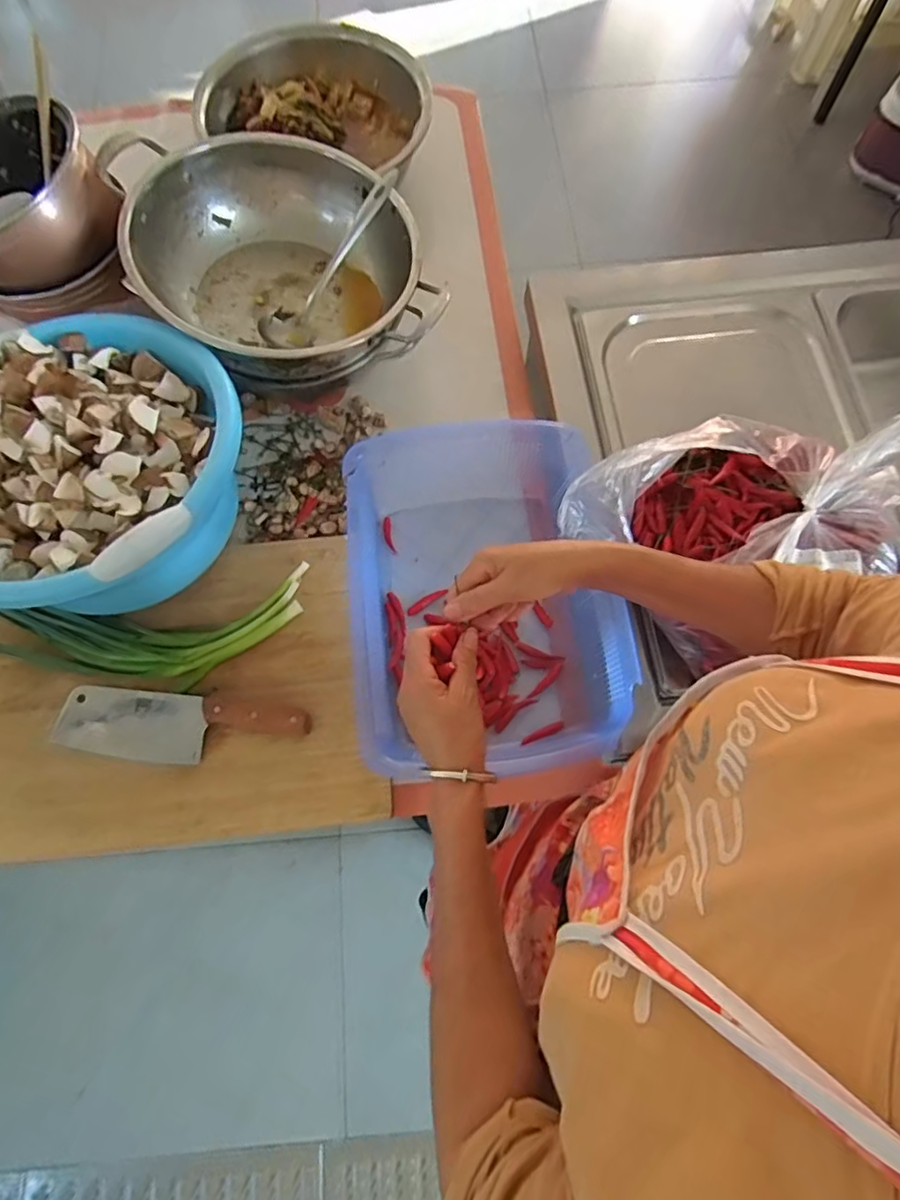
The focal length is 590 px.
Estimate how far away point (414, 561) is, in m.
0.608
